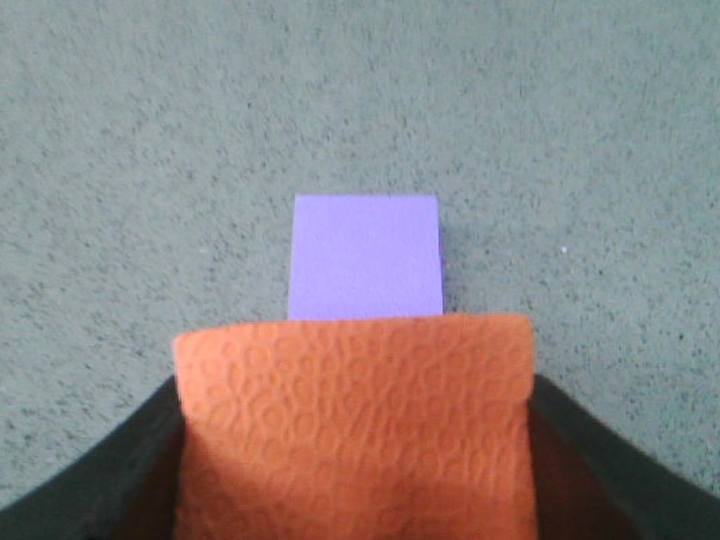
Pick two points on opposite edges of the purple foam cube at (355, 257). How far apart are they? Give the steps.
True size ≈ 5.9 cm
Opposite edges: (293, 257), (439, 257)
Apparent size = 439 − 293 = 146 px
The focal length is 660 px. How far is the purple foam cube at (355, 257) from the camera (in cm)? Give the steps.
Depth = focal length × true size ÷ apparent size = 660 × 5.9 ÷ 146 = 26.7 cm
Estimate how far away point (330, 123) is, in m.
0.374
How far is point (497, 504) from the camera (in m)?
0.099
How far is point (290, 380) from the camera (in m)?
0.101
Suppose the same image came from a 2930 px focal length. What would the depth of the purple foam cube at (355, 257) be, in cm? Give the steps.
Depth = focal length × true size ÷ apparent size = 2930 × 5.9 ÷ 146 = 118.4 cm
